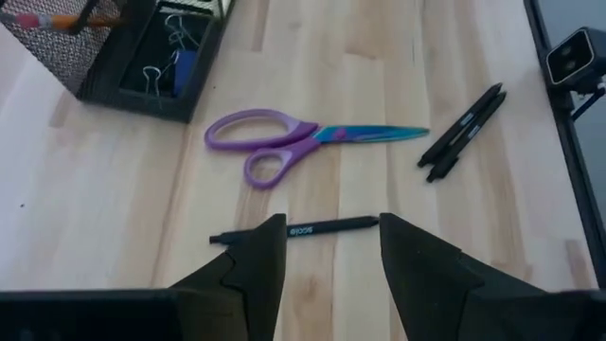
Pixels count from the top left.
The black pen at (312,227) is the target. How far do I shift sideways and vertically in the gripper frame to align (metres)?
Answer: 0.004 m to the left; 0.085 m down.
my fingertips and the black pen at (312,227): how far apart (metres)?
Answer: 0.170 m.
